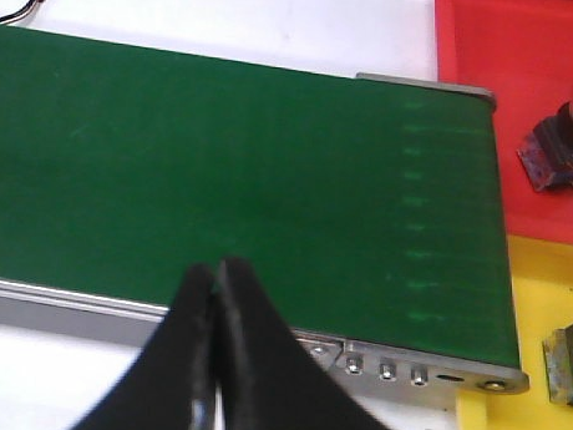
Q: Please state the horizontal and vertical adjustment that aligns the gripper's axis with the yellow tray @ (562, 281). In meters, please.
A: 0.196 right, 0.127 down
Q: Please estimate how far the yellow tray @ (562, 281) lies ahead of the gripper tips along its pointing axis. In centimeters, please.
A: 20.7
